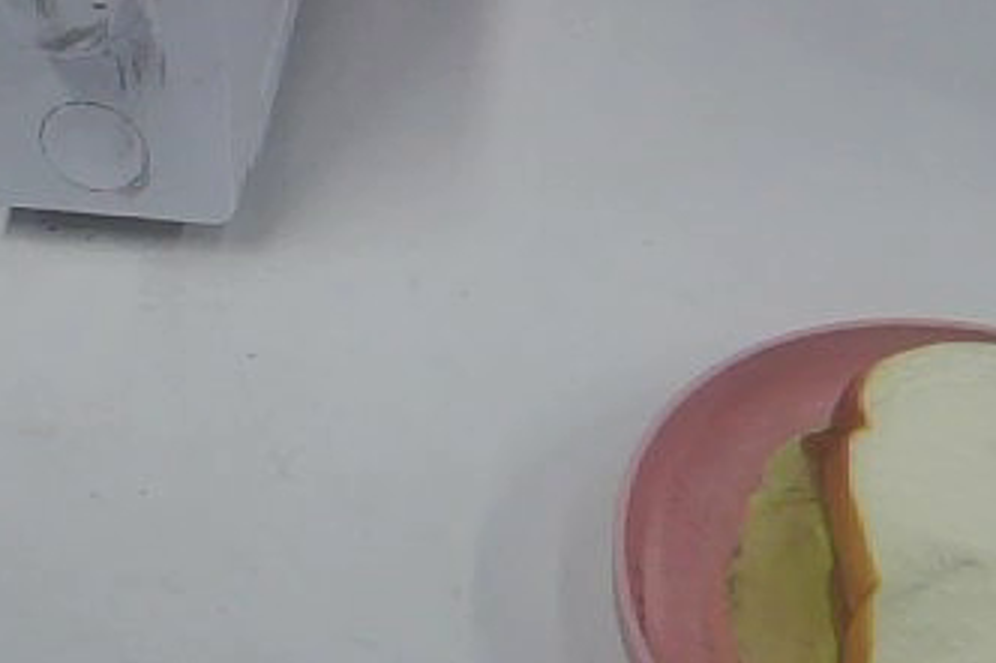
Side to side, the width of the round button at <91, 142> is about 1.4 inches.
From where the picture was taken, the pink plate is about 17.8 inches away.
